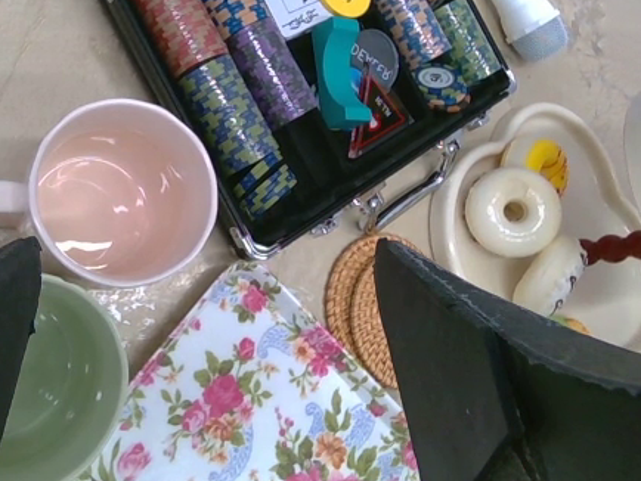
The along-axis distance from the fingertips to the floral tray located at [251, 403] works out to 4 cm.
To be level with the pink cup located at [117, 199], the gripper must still advance 13 cm.
Seen from the wrist camera, the pink cup located at [117, 199] is offset from the fingertips by 6 cm left.
